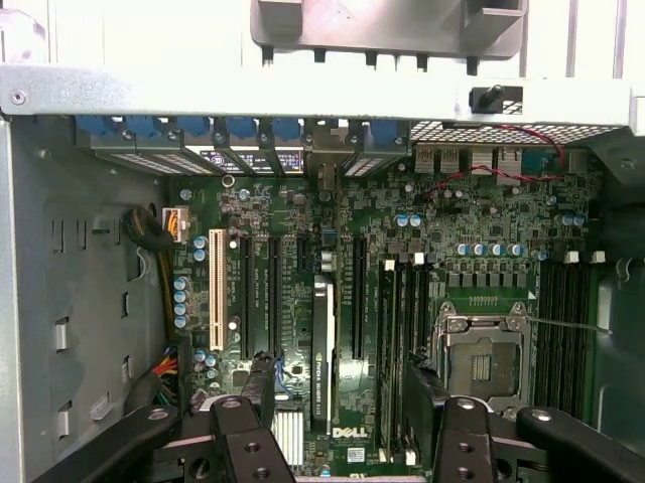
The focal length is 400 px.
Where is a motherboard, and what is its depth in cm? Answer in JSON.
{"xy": [355, 277], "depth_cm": 29.0}
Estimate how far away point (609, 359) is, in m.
0.296
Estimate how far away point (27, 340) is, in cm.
15.1
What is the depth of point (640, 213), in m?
0.265
